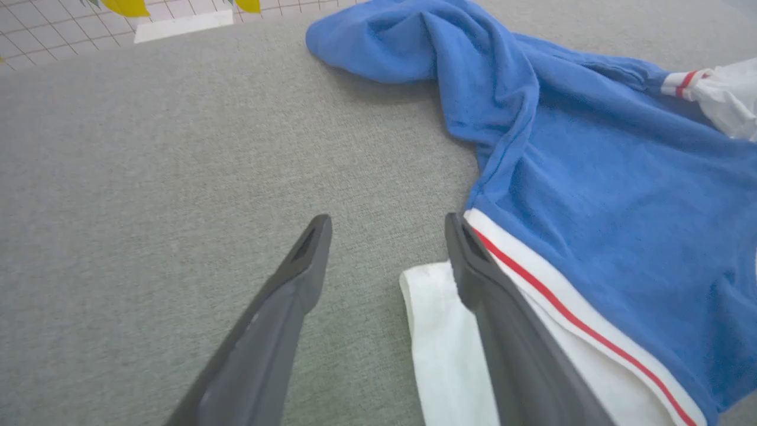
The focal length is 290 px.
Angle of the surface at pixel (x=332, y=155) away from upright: 90°
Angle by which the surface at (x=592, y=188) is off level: 9°
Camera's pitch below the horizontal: 64°
